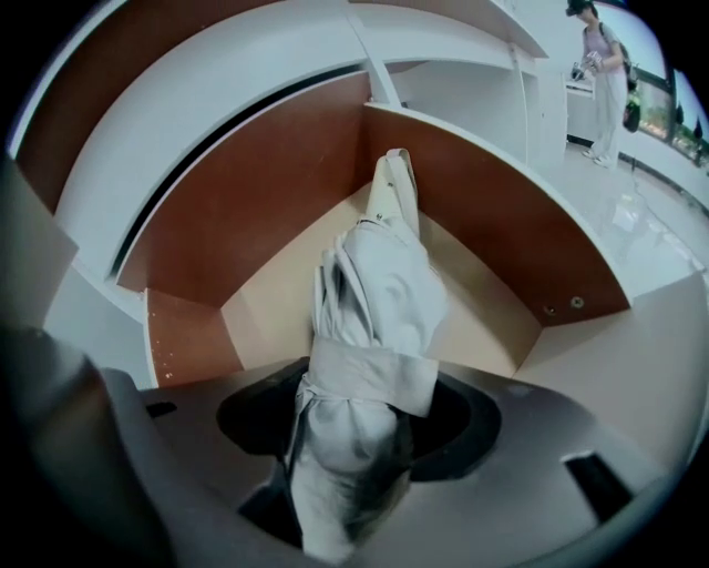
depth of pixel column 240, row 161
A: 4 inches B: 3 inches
A
